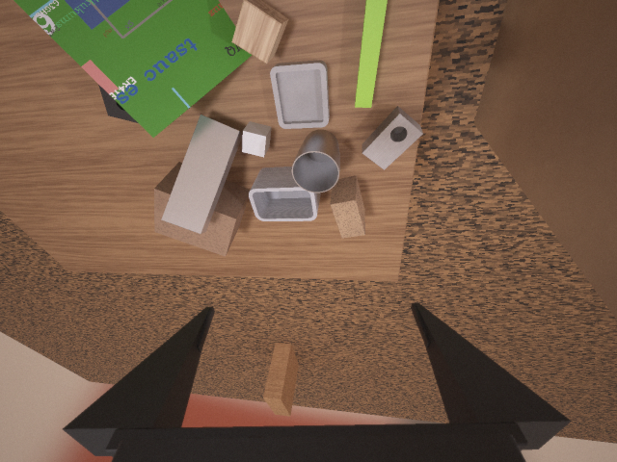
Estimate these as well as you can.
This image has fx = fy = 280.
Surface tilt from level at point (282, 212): 90°
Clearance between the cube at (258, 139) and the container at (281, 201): 3.4cm
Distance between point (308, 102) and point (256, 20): 10.4cm
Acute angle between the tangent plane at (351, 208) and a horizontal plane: 1°
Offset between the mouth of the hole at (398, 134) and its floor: 2.5cm
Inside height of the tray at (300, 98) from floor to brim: 0.8cm
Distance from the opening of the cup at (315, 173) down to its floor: 7.0cm
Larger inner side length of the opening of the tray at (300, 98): 6.1cm
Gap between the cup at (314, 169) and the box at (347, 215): 2.8cm
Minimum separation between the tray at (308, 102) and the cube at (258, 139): 1.8cm
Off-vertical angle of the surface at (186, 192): 49°
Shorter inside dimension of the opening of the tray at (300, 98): 5.4cm
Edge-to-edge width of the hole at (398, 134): 2.0cm
